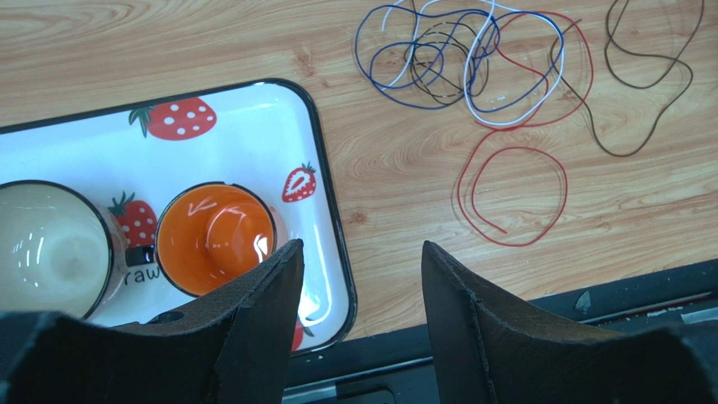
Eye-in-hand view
<question>If a tape measure were stretched from the orange cup at [210, 236] to the cream cup at [51, 248], which way would it unroll in the image, right or left?</question>
<answer>left</answer>
<question>Suppose the orange cup at [210, 236] stays put and the cream cup at [51, 248] is blown toward it. Would the cream cup at [51, 248] drift to the right in the photo?</question>
<answer>yes</answer>
